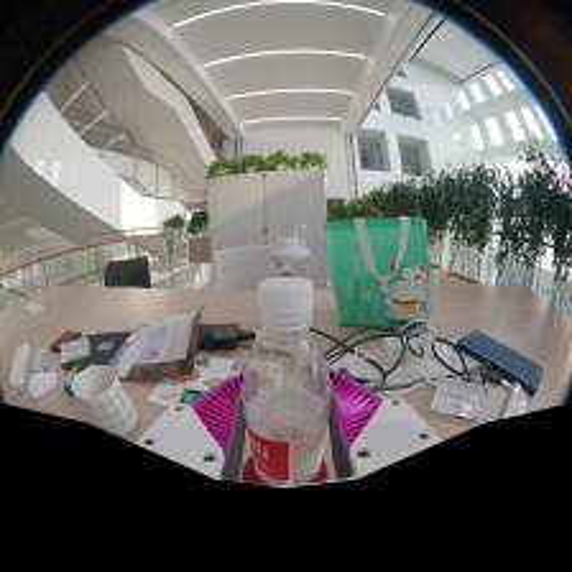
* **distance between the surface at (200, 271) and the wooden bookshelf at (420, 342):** wooden bookshelf not visible
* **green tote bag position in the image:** (379, 266)
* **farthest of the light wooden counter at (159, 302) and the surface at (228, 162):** the surface at (228, 162)
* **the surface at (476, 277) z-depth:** 1.97 m
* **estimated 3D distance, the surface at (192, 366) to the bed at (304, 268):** not found
